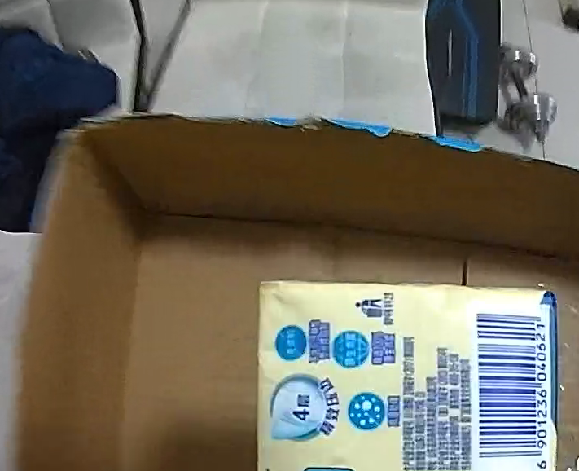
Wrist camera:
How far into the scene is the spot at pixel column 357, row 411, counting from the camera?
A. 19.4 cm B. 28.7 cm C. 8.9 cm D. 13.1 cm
C.
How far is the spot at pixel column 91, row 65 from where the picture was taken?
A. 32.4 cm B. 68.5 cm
B.
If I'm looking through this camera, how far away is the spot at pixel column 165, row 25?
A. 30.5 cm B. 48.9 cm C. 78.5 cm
C.
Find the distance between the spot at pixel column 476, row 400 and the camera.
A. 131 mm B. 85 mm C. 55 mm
B.
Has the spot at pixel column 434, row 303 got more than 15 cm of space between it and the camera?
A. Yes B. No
B.
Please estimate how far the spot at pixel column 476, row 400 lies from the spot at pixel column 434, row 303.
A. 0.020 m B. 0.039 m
A.
